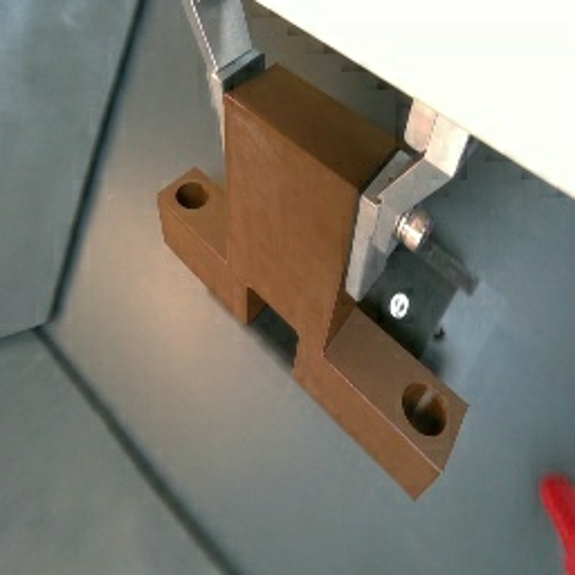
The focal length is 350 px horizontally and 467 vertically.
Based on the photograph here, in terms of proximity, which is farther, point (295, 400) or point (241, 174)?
point (295, 400)

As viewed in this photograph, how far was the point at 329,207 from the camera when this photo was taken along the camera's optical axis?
117mm

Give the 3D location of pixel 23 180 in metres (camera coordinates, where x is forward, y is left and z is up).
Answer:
(0.275, 0.204, 0.063)

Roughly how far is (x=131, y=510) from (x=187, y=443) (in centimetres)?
6.1

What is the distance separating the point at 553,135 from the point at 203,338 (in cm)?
23.7

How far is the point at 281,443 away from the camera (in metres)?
0.247

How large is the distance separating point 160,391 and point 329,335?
18.4 centimetres

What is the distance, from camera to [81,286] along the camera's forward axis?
0.309 meters

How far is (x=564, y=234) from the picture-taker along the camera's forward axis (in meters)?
0.178

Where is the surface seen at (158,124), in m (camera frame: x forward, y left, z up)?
(0.266, 0.094, 0.093)

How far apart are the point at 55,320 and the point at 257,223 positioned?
273 millimetres

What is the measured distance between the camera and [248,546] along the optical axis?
0.865 feet

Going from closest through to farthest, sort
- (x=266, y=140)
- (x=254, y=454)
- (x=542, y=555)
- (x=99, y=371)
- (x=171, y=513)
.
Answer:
(x=266, y=140), (x=542, y=555), (x=254, y=454), (x=171, y=513), (x=99, y=371)

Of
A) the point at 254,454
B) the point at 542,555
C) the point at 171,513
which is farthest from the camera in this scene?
the point at 171,513

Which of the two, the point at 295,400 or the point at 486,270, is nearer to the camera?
the point at 486,270

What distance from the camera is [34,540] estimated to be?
0.263m

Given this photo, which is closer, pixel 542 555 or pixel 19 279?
pixel 542 555

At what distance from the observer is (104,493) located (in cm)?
28.1

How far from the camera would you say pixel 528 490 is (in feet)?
0.631

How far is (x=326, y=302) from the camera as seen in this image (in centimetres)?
13.9

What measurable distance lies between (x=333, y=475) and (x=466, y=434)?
0.085 m

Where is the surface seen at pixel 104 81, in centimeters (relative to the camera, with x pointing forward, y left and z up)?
(26.7, 13.6, 11.8)

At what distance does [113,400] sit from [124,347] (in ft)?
0.134
